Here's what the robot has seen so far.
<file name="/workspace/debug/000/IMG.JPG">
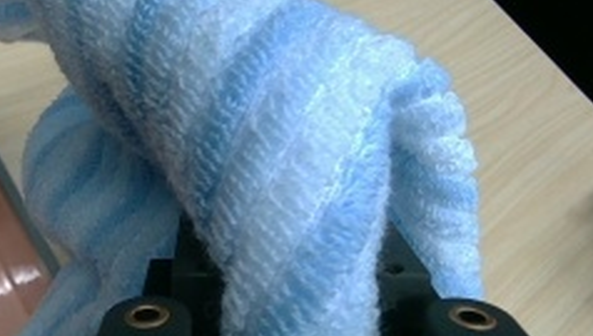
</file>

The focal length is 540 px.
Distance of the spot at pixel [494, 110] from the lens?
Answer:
50 cm.
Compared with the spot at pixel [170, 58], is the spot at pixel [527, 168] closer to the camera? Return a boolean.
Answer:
False
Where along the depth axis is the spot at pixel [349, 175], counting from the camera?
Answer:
8 cm.
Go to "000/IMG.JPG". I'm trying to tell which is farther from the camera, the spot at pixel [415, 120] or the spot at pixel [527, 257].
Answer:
The spot at pixel [527, 257].
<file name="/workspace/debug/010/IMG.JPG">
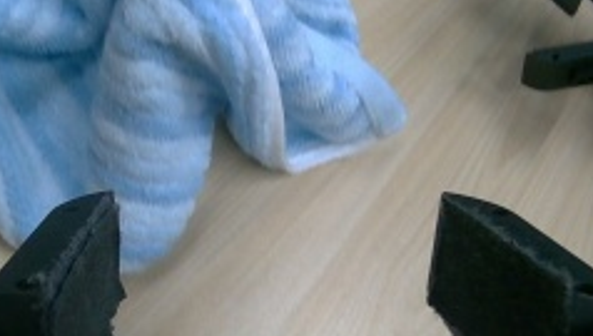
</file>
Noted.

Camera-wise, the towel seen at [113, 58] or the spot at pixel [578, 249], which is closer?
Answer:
The towel seen at [113, 58].
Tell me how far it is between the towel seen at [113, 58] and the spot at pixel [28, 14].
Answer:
3 cm.
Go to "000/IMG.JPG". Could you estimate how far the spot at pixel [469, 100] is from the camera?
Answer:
50 cm.
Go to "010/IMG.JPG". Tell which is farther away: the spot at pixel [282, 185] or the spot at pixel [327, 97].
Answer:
The spot at pixel [282, 185].
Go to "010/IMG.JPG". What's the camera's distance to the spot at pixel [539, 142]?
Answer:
30 cm.
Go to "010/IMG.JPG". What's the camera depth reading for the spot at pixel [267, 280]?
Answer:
18 cm.
